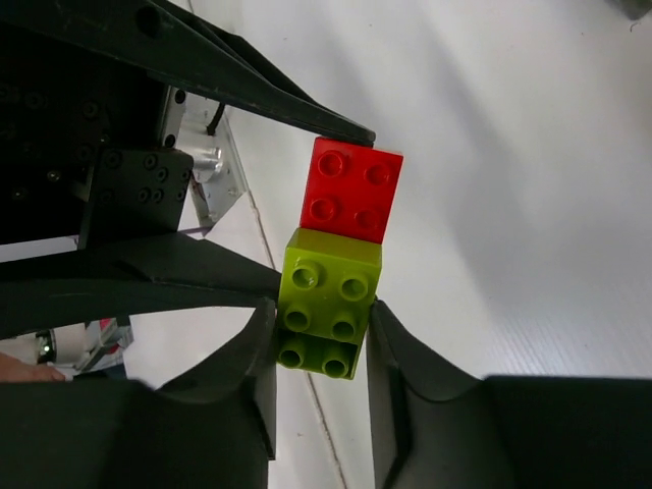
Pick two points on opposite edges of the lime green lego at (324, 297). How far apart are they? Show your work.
Real size ≈ 4.8 cm
Edge pixels: (309, 369), (339, 235)
Apparent size = √((339 − 309)² + (369 − 235)²) = 137 px
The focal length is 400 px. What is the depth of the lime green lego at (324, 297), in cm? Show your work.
Depth = focal length × real size / apparent size = 400 × 4.8 / 137 = 14.0 cm
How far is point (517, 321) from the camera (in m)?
0.27
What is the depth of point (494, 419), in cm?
3.3
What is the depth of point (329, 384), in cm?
40.9
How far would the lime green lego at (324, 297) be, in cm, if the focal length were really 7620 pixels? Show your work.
Depth = focal length × real size / apparent size = 7620 × 4.8 / 137 = 267.0 cm
